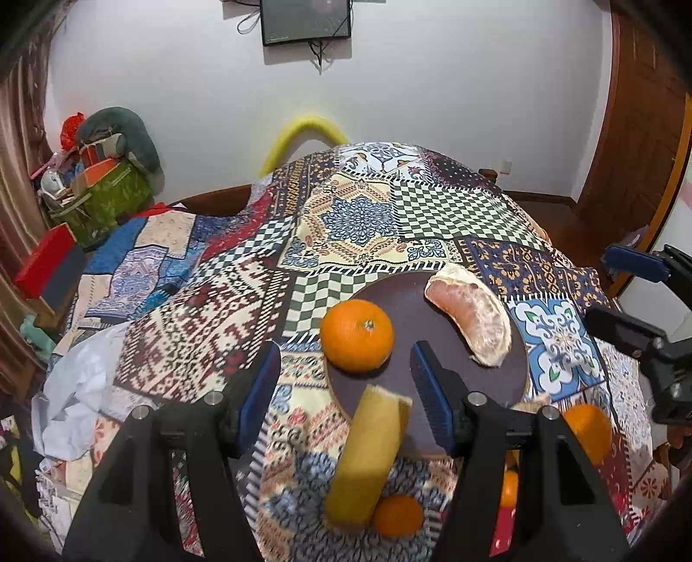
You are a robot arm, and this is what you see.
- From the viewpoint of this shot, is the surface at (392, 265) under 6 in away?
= No
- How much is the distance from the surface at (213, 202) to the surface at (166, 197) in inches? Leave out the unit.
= 35.1
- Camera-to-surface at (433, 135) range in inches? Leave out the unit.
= 49.5
